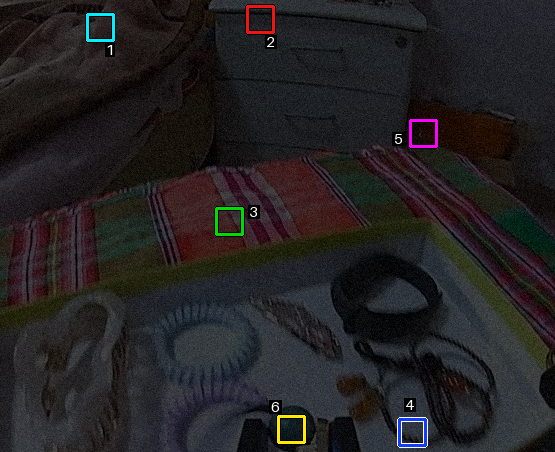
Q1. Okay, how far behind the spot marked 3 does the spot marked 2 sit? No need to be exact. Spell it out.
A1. twenty inches

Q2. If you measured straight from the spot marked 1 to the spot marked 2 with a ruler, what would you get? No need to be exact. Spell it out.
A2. twelve inches

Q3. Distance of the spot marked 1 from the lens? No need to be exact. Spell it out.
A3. thirty inches

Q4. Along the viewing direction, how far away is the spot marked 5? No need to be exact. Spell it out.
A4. forty-three inches

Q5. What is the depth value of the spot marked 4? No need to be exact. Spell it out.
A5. eight inches

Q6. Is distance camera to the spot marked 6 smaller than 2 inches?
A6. no

